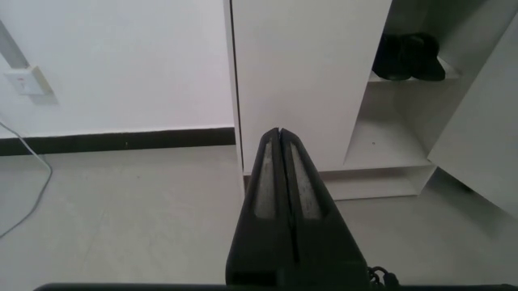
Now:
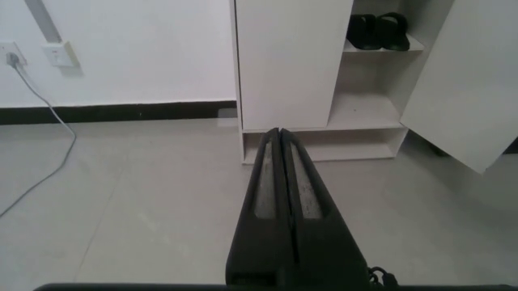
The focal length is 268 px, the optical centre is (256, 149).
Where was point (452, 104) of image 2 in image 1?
[499, 147]
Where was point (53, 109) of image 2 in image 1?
[23, 140]
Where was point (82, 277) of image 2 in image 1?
out of view
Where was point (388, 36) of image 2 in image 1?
[416, 62]
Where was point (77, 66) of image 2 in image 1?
[49, 94]
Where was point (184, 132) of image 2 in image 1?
[175, 165]
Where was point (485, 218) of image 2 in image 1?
out of view
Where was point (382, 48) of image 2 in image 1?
[411, 78]
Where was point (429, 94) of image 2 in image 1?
[468, 131]
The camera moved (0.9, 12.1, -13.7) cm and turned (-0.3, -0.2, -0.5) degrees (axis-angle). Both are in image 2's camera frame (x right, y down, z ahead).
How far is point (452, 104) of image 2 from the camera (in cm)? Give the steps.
In image 1: (499, 147)
Lens distortion: small
With the camera's turn undone = (499, 147) rotated by (0.3, 0.2, 0.5) degrees = (501, 148)
Disparity in x = 501 − 452 = 49 px
Pixels from centre = 501 − 256 = 245 px
Depth = (focal length × move right − pixels from centre × move ahead) / disparity = (268 × 0.9 − 245 × (-13.7)) / 49 = (241.2 − (-3356.5)) / 49 = 3597.7 / 49 = 73.4 cm
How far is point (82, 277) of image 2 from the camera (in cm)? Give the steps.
In image 1: out of view, so can't triangulate
Depth ≈ 68.1 cm
